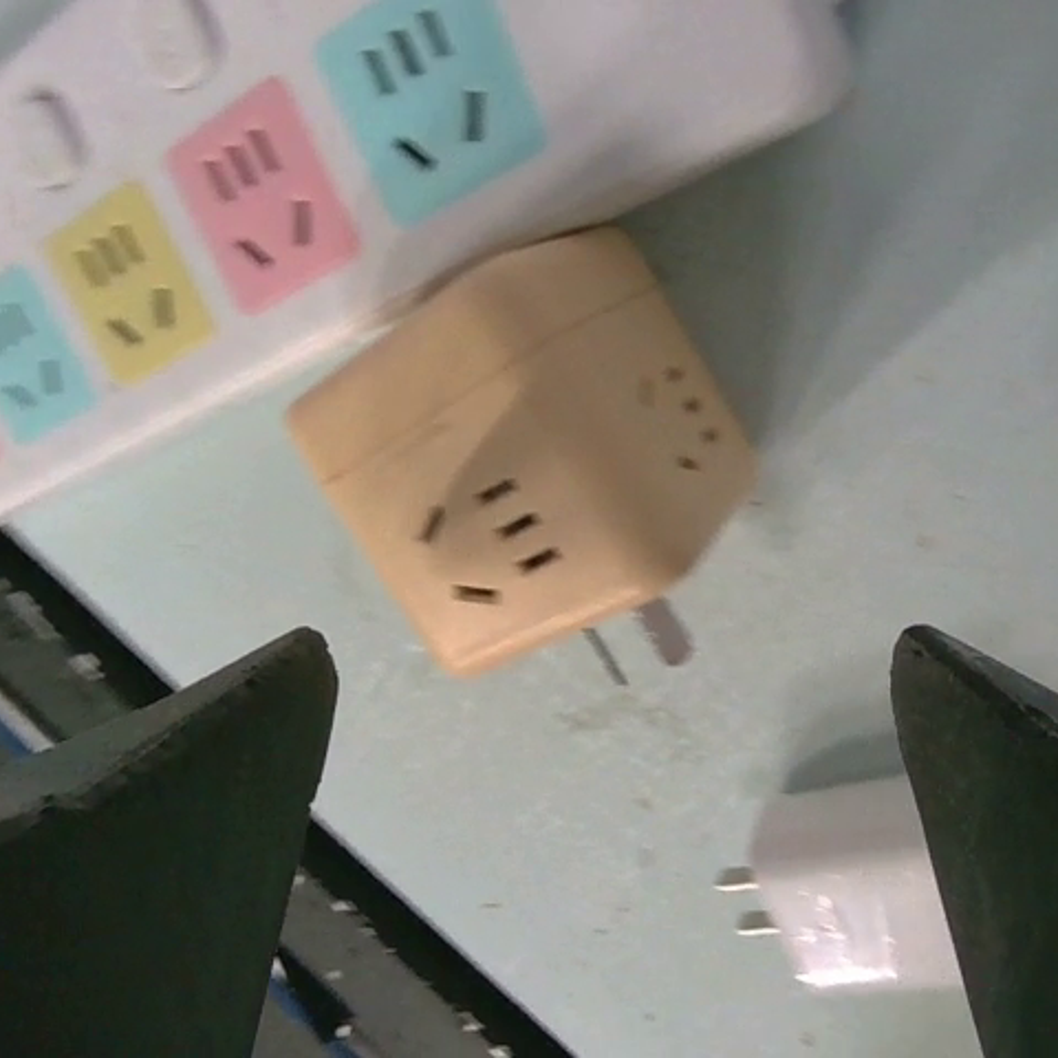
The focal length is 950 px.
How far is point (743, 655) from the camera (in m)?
0.211
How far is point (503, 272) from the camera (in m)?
0.145
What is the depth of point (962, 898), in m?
0.119
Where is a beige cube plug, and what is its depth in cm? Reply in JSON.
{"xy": [523, 441], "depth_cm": 14.5}
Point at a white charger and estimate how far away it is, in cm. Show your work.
Location: (840, 871)
Edge pixels: (804, 795), (854, 991)
Size in the image = √((854 − 804)² + (991 − 795)²) = 202 px
Real size ≈ 4.2 cm
Depth = focal length × real size ÷ size in the image = 950 × 4.2 ÷ 202 = 19.8 cm
